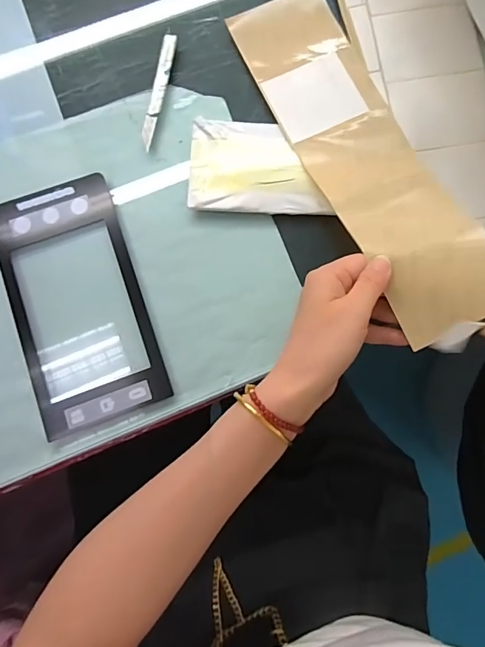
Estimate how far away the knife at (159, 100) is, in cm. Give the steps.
Edge pixels: (172, 34), (145, 150)
Real size parallel to the image plane: about 10.4 cm
Size in the image = sqrt((172 - 145)^2 + (150 - 34)^2) = 119 px
Focal length: about 430 px
Depth = focal length * real size / size in the image = 430 * 10.4 / 119 = 37.6 cm
